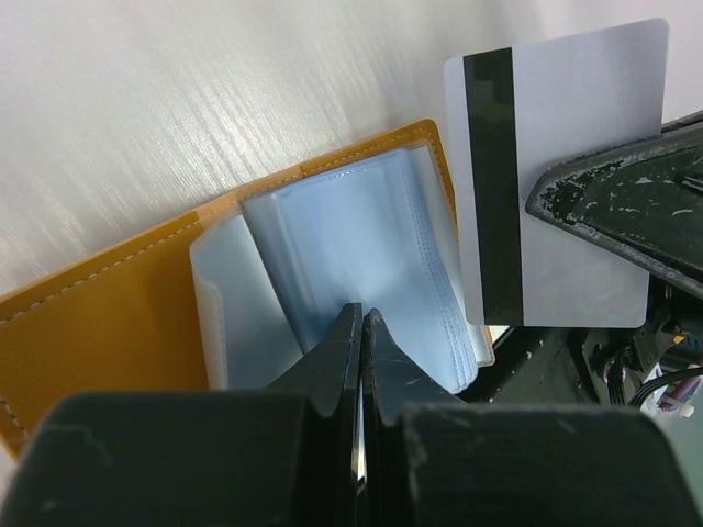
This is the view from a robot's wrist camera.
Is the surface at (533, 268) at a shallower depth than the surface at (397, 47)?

yep

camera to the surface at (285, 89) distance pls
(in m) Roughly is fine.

about 0.13 m

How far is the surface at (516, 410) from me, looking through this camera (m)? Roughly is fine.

about 0.03 m

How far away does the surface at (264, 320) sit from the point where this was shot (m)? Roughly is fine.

about 0.13 m

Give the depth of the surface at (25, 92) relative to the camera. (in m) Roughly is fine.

about 0.10 m

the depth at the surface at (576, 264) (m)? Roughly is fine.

about 0.13 m

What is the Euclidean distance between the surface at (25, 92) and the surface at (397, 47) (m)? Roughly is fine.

about 0.11 m

